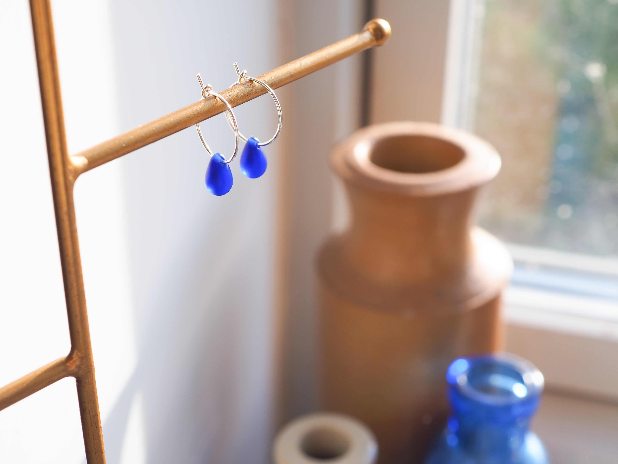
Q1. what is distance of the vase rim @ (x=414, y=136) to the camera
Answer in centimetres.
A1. 43.2 centimetres

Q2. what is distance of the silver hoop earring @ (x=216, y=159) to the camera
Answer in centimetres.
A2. 22.3 centimetres

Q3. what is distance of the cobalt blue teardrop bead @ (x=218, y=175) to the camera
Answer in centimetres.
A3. 22.3 centimetres

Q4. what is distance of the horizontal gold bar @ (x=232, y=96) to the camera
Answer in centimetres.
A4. 22.9 centimetres

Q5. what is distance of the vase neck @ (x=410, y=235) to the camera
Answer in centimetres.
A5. 39.2 centimetres

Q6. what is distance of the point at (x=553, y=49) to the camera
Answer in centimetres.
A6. 50.1 centimetres

